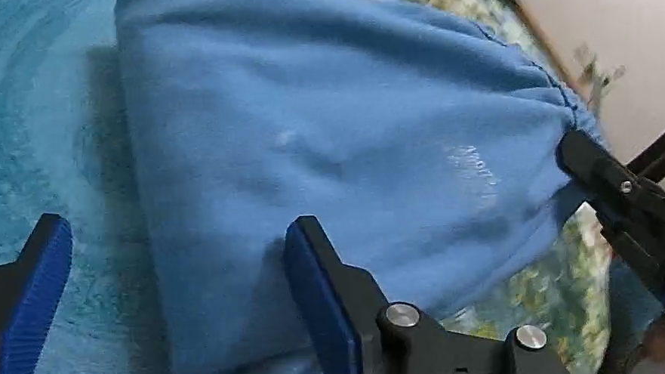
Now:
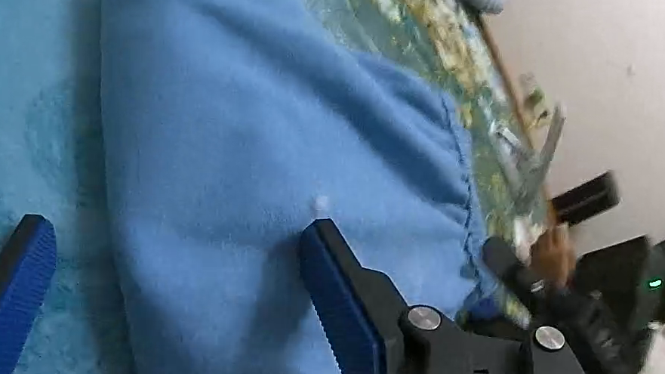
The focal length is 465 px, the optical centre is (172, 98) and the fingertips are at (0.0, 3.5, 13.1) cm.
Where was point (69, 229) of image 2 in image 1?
[111, 215]
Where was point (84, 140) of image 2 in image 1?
[119, 155]
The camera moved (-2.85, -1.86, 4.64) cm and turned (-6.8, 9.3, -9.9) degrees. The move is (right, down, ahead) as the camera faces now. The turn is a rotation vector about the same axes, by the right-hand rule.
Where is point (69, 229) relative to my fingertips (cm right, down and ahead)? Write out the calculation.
In image 1: (111, 215)
Lens distortion: small
Without the rotation = (111, 215) rotated by (6.8, -9.3, 9.9) degrees = (19, 142)
Shift in y = 142 - 229 = -87 px
Pixels from centre = 142 - 98 = 44 px
Depth = (focal length * move down - pixels from centre * move ahead) / shift = (465 * (-1.86) - 44 * 4.64) / (-87) = (-864.9 - 204.16) / (-87) = -1069.06 / (-87) = 12.3 cm
Right of the camera ≈ -2.9 cm
Down from the camera ≈ 3.6 cm
Offset = (right, down, depth) - fingertips = (-2.9, 3.6, 12.3) - (0.0, 3.5, 13.1) = (-2.9, 0.1, -0.8) cm
Would closing now pinch that exact spot? maybe
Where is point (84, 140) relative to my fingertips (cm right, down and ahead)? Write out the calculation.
In image 1: (119, 155)
Lens distortion: small
Without the rotation = (119, 155) rotated by (6.8, -9.3, 9.9) degrees = (37, 84)
Shift in y = 84 - 140 = -56 px
Pixels from centre = 84 - 98 = -14 px
Depth = (focal length * move down - pixels from centre * move ahead) / shift = (465 * (-1.86) - (-14) * 4.64) / (-56) = (-864.9 - (-64.96)) / (-56) = -799.94 / (-56) = 14.3 cm
Right of the camera = (x - centre x) * depth / focal length = (84 - 172) * 14.3 / 465 = -2.7 cm
Down from the camera = (y - centre y) * depth / focal length = (140 - 98) * 14.3 / 465 = 1.3 cm
Offset = (right, down, depth) - fingertips = (-2.7, 1.3, 14.3) - (0.0, 3.5, 13.1) = (-2.7, -2.2, 1.2) cm
Would closing now pinch that exact spot? no
